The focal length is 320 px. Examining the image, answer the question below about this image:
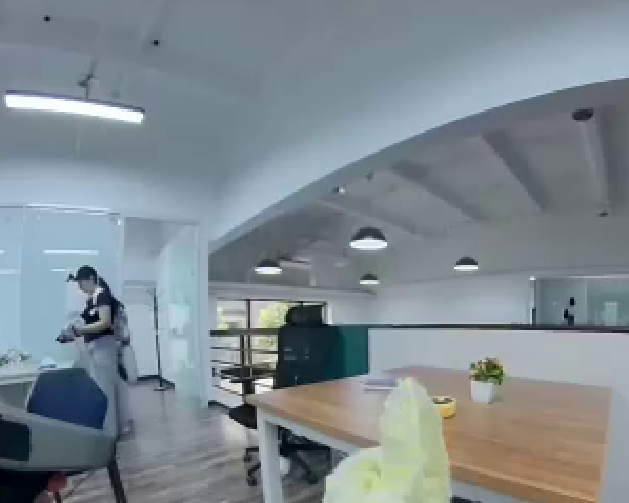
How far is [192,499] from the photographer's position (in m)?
1.57

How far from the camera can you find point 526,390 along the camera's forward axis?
907 millimetres

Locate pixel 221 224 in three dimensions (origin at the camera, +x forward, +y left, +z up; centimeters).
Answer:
(425.6, 118.0, 37.1)

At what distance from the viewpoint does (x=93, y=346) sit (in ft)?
7.87

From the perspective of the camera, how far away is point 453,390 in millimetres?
973

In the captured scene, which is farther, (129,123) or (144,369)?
(144,369)

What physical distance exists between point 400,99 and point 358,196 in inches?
134.45

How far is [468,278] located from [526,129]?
3.27m

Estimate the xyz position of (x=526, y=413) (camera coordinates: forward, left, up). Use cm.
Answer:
(64.6, -56.5, -40.6)

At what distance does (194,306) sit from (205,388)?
1100 millimetres

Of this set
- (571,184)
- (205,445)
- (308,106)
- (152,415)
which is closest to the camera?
(205,445)

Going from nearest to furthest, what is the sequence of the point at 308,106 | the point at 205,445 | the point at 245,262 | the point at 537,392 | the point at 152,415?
the point at 537,392 < the point at 205,445 < the point at 308,106 < the point at 152,415 < the point at 245,262

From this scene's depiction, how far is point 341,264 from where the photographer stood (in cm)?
664.7

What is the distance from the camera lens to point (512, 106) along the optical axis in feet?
5.18

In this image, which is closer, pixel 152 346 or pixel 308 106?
pixel 308 106

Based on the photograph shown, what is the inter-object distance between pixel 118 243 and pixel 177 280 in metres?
1.06

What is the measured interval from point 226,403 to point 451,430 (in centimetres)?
408.9

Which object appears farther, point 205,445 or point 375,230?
point 375,230

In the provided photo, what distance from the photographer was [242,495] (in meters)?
1.64

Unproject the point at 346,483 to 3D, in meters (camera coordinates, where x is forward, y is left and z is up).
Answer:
(0.081, -0.007, -0.071)

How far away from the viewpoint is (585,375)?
0.94m

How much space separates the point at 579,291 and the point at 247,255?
628.5 cm

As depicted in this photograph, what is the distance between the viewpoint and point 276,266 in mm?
6204
